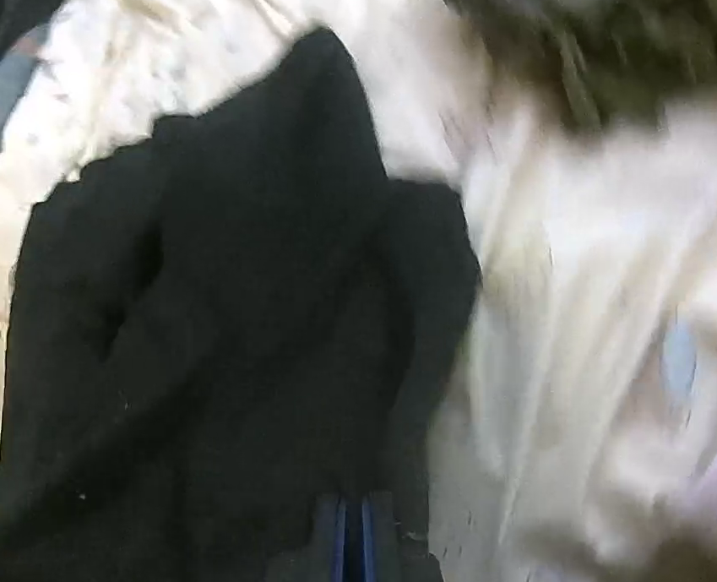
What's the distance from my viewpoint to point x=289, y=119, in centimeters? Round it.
41
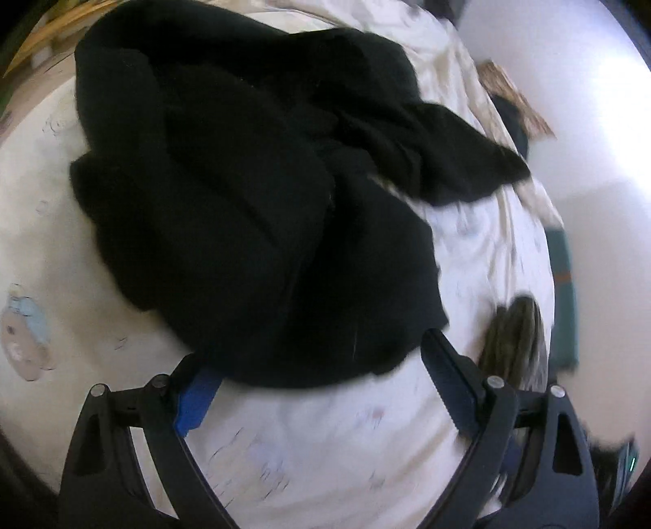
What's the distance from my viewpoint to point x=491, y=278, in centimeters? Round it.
40
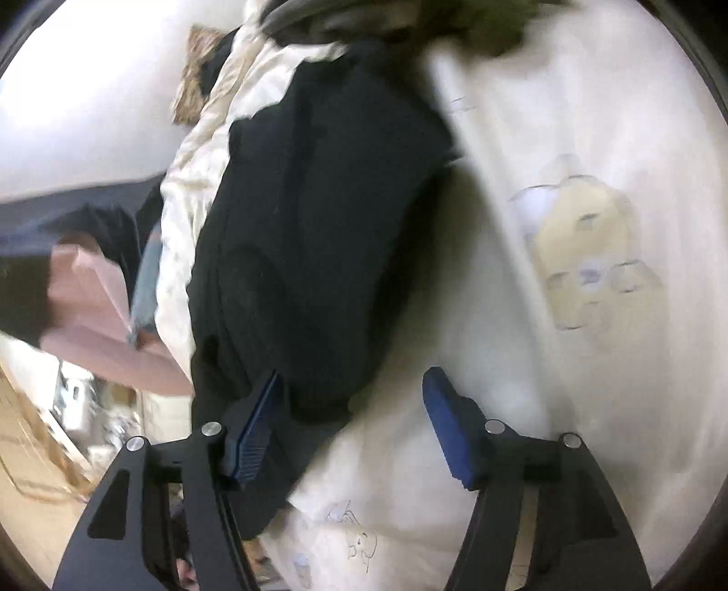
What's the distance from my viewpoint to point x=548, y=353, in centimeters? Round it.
8
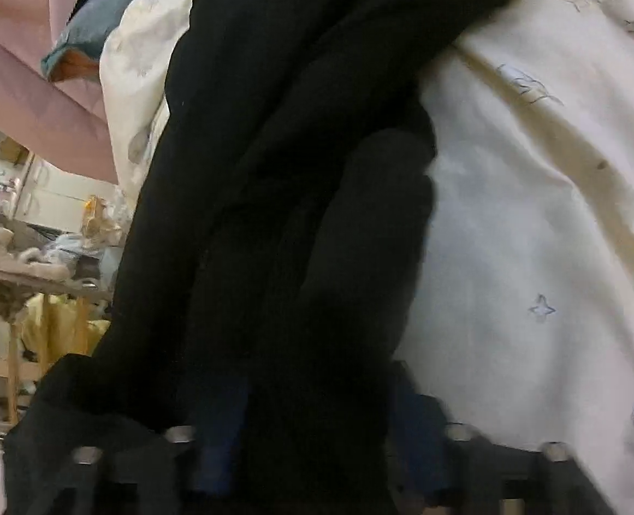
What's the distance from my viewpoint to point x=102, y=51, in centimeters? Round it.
31
